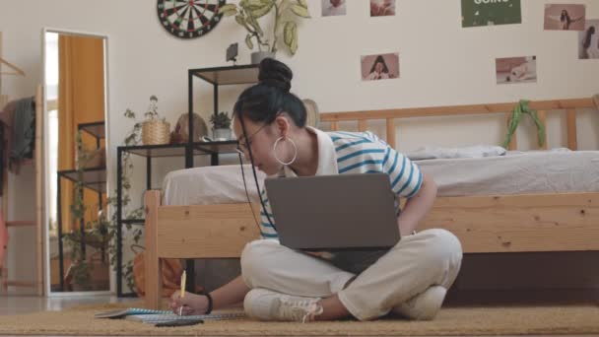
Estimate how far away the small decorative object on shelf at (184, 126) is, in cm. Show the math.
Endpoints: (171, 132), (208, 132)
Real span ≈ 16.9 cm
Span in pixels = 208 - 171 = 37 px
Focal length ≈ 790 px
Depth = focal length · real span / span in pixels = 790 · 16.9 / 37 = 360.8 cm
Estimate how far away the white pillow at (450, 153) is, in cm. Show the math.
Endpoints: (406, 154), (506, 149)
Real span ≈ 29.9 cm
Span in pixels = √((506 - 406)² + (154 - 149)²) = 100 px
Depth = focal length · real span / span in pixels = 790 · 29.9 / 100 = 236.2 cm
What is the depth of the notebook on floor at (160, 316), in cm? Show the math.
Endpoints: (100, 312), (242, 317)
Real span ≈ 30.9 cm
Span in pixels = √((242 - 100)² + (317 - 312)²) = 142 px
Depth = focal length · real span / span in pixels = 790 · 30.9 / 142 = 171.9 cm
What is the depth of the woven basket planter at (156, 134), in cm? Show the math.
Endpoints: (141, 132), (170, 132)
Real span ≈ 13.2 cm
Span in pixels = 170 - 141 = 29 px
Depth = focal length · real span / span in pixels = 790 · 13.2 / 29 = 359.6 cm
